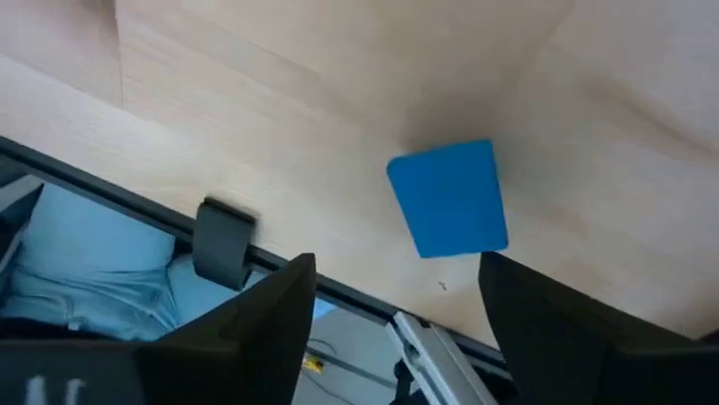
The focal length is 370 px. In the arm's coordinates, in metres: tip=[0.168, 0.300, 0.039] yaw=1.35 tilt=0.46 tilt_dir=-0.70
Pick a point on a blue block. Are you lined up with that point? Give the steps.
Blue block: at (449, 196)
Where the gripper would land: (402, 234)
Offset right in the image ≈ 0.012 m
Offset up in the image ≈ 0.017 m
Image right, in the arm's axes = (cos(yaw), sin(yaw)) = (cos(1.35), sin(1.35)) = (0.219, 0.976)
Image up, in the arm's axes = (-sin(yaw), cos(yaw)) = (-0.976, 0.219)
Move = offset right × image right + offset up × image up = 0.012 × (0.219, 0.976) + 0.017 × (-0.976, 0.219) = (-0.014, 0.015) m
Target = tip + move = (0.168, 0.300) + (-0.014, 0.015) = (0.154, 0.315) m
Distance to move = √((-0.014)² + 0.015²) = 0.021 m
Lined up (within 0.02 m)? 0.021 ≥ 0.02, so no
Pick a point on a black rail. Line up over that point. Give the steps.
Black rail: at (112, 194)
Where the gripper would land: (402, 234)
Offset right in the image ≈ -0.144 m
Offset up in the image ≈ -0.029 m (as if seen from straight overhead; perspective puts the point's pixel above the landing spot)
Image right, in the arm's axes = (cos(yaw), sin(yaw)) = (cos(1.35), sin(1.35)) = (0.219, 0.976)
Image up, in the arm's axes = (-sin(yaw), cos(yaw)) = (-0.976, 0.219)
Move = offset right × image right + offset up × image up = -0.144 × (0.219, 0.976) + (-0.029) × (-0.976, 0.219) = (-0.003, -0.147) m
Target = tip + move = (0.168, 0.300) + (-0.003, -0.147) = (0.165, 0.153) m
Distance to move = √((-0.003)² + (-0.147)²) = 0.147 m
Lined up already (within 0.02 m)? 0.147 ≥ 0.02, so no
